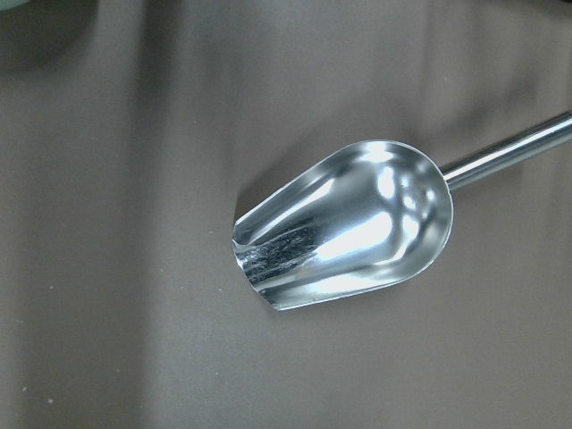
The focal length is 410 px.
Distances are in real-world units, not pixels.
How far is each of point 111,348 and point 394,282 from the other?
0.20 m

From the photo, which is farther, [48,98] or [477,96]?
[477,96]

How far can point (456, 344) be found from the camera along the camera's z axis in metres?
0.32

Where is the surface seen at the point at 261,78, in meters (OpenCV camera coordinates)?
(-0.018, -0.093, 0.283)

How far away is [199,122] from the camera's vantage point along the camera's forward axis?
282mm

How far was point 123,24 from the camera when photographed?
269 millimetres

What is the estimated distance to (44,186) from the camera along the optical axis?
0.901 feet

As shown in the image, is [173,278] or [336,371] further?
[336,371]

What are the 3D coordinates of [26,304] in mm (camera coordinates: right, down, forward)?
(-179, 62, 282)

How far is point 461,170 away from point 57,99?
0.872ft

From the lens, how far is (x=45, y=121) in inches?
10.64

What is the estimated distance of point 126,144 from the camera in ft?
0.91

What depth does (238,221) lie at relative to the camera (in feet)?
0.91

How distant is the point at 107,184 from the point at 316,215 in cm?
14.3

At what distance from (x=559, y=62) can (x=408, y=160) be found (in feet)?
0.50

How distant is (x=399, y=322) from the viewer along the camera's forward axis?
12.44 inches

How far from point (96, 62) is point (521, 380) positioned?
1.304ft

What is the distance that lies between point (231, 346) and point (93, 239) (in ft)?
0.40

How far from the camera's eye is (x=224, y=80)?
0.921 ft

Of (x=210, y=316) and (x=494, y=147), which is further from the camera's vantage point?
(x=210, y=316)

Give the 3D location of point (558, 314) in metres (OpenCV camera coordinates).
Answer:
(0.218, 0.081, 0.331)
